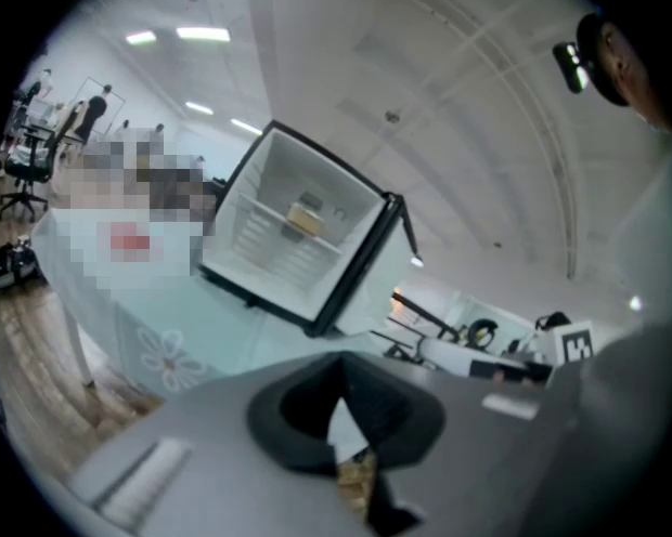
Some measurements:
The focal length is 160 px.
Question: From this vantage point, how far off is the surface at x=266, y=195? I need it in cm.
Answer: About 55.9 cm from the camera.

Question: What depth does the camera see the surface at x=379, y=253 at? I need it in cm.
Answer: Around 44.8 cm.

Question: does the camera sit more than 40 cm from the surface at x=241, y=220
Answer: yes

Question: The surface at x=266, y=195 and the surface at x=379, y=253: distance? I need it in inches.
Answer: approx 18.3 in

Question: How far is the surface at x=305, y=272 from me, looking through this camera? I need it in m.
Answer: It's roughly 0.646 m from the lens.

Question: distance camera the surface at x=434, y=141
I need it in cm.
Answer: Around 187.8 cm.

